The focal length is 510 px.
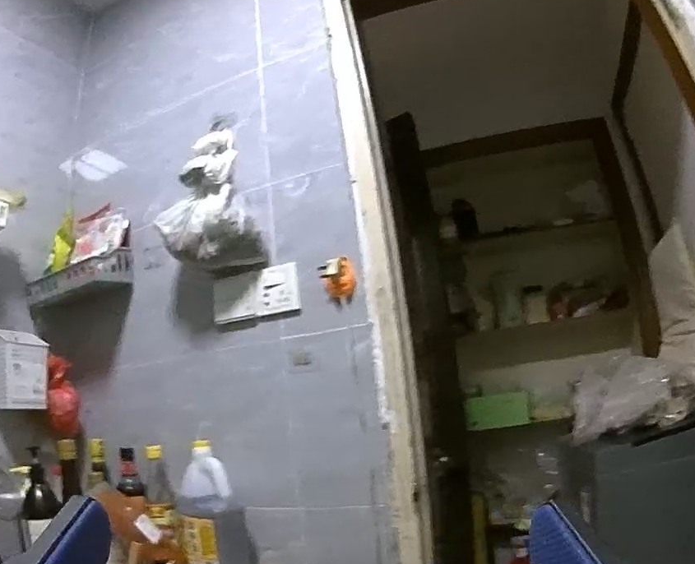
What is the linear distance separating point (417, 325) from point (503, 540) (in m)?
1.258

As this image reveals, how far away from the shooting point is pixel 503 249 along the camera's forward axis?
207.6 centimetres

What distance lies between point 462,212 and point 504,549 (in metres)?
1.389

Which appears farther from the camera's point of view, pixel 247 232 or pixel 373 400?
pixel 247 232

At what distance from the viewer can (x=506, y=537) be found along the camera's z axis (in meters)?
1.690

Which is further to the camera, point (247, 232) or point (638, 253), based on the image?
point (638, 253)

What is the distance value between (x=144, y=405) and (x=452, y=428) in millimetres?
981

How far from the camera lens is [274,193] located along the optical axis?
0.940 meters

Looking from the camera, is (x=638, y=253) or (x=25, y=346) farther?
(x=638, y=253)

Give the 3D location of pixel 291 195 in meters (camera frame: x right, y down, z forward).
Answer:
(-0.102, -0.162, 0.926)

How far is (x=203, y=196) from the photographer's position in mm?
907

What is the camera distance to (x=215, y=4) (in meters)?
1.126

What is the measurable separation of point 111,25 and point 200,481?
132.1 cm

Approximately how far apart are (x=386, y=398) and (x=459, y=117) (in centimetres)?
165.5

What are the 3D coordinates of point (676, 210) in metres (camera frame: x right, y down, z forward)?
(1.089, -0.276, 1.413)

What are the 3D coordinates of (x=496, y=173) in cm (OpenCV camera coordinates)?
(66.0, -49.6, 215.5)

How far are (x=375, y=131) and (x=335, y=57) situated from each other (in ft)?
0.627

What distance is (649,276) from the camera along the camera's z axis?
174.4cm

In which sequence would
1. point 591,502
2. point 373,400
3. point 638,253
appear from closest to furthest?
1. point 373,400
2. point 591,502
3. point 638,253

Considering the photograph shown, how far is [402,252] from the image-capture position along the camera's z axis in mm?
916

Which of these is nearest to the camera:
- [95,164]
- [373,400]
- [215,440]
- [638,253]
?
[373,400]

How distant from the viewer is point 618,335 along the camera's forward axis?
72.63 inches

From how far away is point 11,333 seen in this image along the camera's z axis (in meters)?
0.878
